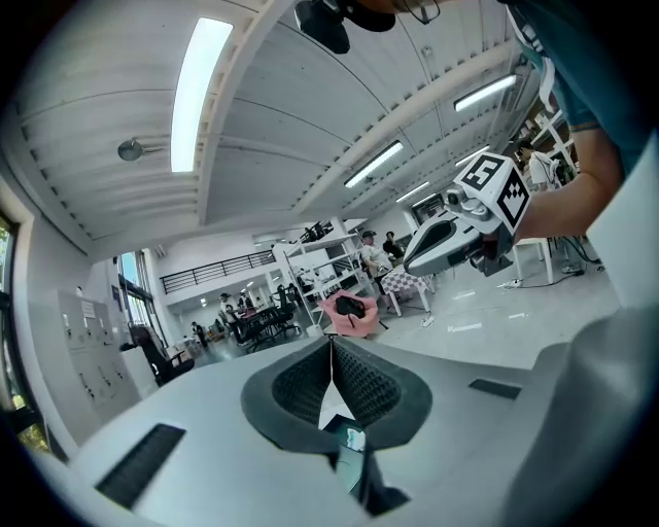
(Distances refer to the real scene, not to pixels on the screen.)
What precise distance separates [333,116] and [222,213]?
272.9 centimetres

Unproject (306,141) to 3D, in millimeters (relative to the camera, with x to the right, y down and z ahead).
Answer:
(-367, -1891, 2094)

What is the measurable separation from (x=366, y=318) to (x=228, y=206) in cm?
337.2

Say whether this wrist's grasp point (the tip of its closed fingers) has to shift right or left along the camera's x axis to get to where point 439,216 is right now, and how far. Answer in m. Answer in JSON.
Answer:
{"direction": "right", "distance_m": 0.190}

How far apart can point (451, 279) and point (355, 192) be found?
12.549 feet

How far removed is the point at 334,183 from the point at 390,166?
1839mm

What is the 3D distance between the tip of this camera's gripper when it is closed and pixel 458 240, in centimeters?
21.2

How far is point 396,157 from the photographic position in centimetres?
358.2

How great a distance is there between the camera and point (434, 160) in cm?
425.7

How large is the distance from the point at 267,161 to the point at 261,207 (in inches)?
54.44

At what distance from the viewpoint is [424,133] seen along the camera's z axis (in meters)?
2.714

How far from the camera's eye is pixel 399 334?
2457 mm

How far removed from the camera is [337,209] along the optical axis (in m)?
5.410

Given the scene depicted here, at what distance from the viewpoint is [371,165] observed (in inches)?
108.41

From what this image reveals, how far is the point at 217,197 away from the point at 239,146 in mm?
1115

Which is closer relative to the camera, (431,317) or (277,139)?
(277,139)

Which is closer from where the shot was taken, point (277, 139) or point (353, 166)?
point (277, 139)

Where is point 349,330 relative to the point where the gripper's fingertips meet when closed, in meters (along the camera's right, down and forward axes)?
(0.340, 1.170, 2.465)

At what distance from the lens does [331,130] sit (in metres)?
2.040

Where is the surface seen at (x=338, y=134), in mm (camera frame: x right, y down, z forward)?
(144, -2117, 2176)

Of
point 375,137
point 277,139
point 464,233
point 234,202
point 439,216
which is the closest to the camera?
point 464,233

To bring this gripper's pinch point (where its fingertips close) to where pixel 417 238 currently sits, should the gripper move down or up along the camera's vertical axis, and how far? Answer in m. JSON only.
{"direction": "up", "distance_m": 0.094}

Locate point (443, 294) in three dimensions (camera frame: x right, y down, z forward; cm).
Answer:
(252.5, 75.5, 298.1)

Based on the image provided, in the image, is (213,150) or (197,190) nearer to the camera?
(213,150)

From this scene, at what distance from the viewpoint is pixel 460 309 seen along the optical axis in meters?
2.157

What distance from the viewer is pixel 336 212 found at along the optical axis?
5.388 metres

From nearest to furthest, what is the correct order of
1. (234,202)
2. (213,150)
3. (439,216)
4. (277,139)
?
(439,216), (213,150), (277,139), (234,202)
